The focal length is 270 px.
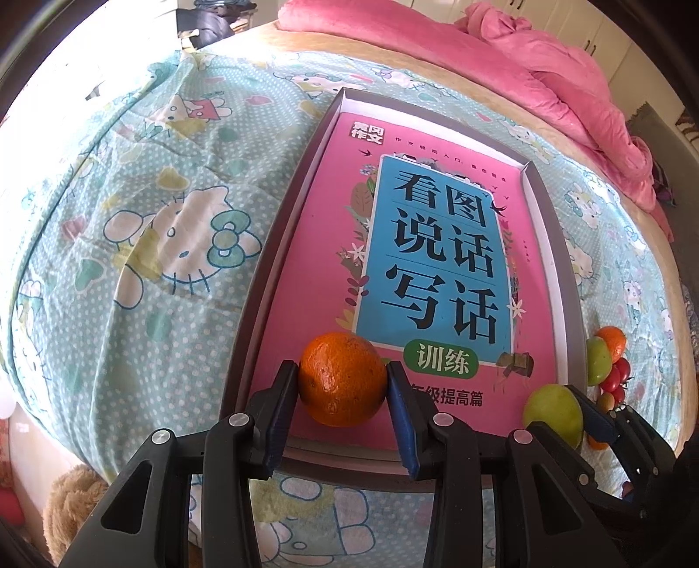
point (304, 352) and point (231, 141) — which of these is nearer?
point (304, 352)

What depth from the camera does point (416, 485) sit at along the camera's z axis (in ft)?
0.32

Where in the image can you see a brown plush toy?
[70, 507]

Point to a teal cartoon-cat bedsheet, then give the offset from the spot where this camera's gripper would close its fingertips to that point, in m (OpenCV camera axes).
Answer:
(153,227), offset (-0.133, -0.085, 0.018)

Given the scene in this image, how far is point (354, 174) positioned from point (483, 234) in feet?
0.38

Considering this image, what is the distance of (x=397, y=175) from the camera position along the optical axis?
0.665ft

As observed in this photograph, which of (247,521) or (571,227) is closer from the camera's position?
(247,521)

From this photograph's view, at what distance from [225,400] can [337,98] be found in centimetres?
25.1

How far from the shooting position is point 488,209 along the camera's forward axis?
209 millimetres

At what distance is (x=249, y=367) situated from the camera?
0.12 metres

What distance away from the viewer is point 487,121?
1.042 feet

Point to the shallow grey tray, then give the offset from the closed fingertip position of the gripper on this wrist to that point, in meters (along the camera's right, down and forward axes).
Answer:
(279, 244), offset (-0.036, -0.065, 0.015)

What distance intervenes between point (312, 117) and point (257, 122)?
54mm

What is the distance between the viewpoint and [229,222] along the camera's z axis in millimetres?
161

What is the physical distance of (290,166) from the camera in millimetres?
182

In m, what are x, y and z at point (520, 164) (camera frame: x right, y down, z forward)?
(0.199, -0.153, 0.229)

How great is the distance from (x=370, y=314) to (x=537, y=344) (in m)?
0.14

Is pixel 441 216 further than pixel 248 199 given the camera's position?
Yes

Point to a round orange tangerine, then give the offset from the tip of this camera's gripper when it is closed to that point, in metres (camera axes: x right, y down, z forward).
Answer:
(342,379), offset (-0.001, -0.004, -0.030)

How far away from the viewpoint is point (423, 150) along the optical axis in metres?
0.22

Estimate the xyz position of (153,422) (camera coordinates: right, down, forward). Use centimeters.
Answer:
(-10.7, 6.9, 11.2)
